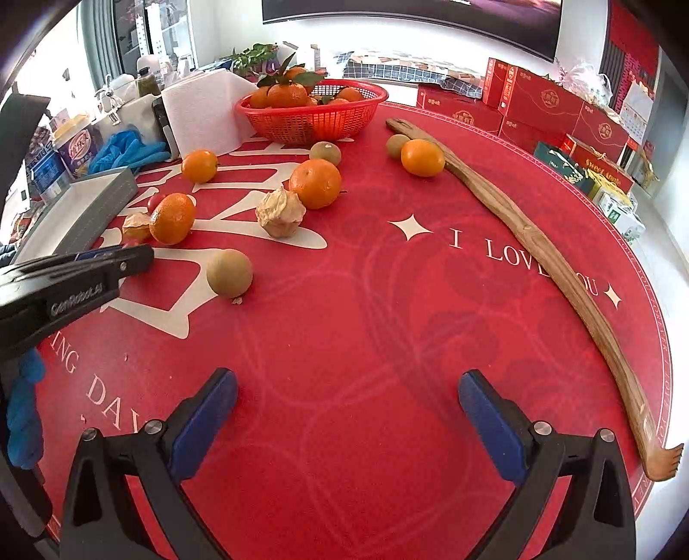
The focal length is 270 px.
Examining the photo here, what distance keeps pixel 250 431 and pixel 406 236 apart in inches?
5.60

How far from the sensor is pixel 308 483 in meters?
0.088

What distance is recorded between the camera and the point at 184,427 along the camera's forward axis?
6.5cm

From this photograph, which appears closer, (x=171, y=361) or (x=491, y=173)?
(x=171, y=361)

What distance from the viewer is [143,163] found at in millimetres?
236

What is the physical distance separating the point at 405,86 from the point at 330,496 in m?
1.575

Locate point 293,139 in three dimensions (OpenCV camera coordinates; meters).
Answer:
(-0.054, -0.155, 0.229)

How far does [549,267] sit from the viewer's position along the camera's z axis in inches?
5.73

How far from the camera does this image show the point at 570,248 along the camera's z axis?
16.8cm

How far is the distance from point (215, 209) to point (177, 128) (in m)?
0.138

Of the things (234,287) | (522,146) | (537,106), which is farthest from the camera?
(522,146)

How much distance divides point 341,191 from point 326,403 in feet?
0.481

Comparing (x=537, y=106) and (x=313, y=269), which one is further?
(x=537, y=106)

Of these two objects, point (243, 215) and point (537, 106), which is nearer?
point (243, 215)

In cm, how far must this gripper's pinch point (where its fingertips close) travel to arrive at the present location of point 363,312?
2.9

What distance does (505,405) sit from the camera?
7.7cm

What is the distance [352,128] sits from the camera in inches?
9.15

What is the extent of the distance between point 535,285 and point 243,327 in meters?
0.180

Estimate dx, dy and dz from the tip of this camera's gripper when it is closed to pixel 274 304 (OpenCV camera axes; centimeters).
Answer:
(-3.9, -3.1, 0.7)

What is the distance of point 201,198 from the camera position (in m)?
0.196

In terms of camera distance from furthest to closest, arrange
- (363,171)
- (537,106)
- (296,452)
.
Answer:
(537,106)
(363,171)
(296,452)

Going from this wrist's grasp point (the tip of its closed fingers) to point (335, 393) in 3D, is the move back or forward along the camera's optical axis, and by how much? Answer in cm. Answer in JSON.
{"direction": "back", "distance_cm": 1.8}

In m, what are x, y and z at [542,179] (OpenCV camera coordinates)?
(0.238, -0.140, 0.236)

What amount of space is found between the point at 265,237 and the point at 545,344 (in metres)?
0.186

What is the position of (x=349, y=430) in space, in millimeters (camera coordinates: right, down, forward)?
(1, 57, 102)

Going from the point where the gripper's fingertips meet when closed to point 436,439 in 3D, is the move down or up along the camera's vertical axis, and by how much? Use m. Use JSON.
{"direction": "down", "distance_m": 0.026}

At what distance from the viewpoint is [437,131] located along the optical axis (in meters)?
0.282
